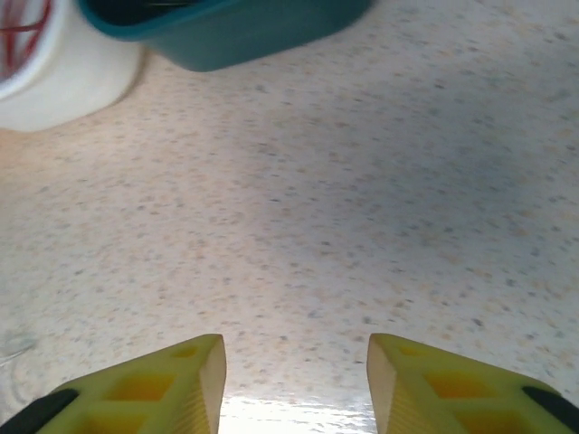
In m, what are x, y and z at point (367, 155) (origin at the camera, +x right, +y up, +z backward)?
(0.040, 0.034, -0.184)

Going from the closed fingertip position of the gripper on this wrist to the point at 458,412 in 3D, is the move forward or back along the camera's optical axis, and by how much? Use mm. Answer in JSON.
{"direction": "back", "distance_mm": 36}

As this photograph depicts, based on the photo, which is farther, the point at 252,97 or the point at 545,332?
the point at 252,97

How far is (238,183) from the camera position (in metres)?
0.209

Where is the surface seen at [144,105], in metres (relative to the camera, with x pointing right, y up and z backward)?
(-0.100, 0.079, -0.240)

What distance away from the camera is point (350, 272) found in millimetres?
182

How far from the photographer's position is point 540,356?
150 mm

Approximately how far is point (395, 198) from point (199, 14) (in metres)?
0.122

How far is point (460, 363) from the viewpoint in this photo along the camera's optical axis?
7.2 cm

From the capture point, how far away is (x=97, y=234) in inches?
9.70

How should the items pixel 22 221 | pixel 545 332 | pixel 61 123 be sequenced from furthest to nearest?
pixel 22 221 → pixel 61 123 → pixel 545 332

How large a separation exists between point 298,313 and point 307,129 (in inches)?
3.96

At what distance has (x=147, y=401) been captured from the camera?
60mm

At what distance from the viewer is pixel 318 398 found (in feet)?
0.598

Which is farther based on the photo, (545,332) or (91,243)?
(91,243)

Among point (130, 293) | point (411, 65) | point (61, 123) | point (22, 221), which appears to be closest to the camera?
point (411, 65)

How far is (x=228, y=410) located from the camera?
200mm

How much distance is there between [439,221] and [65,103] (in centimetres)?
22.9

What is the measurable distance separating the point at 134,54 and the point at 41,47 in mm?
57

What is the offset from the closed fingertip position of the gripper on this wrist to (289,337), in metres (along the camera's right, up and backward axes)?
(-0.002, -0.028, -0.098)

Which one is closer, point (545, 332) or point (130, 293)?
point (545, 332)

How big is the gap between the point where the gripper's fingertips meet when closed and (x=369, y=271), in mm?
94

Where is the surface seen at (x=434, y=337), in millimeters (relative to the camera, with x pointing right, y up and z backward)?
(68, -55, -165)

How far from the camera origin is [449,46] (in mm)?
173

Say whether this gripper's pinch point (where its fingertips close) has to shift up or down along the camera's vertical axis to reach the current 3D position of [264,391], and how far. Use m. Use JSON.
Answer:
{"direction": "down", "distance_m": 0.059}

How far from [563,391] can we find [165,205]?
22.5 cm

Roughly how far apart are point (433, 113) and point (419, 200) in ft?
0.143
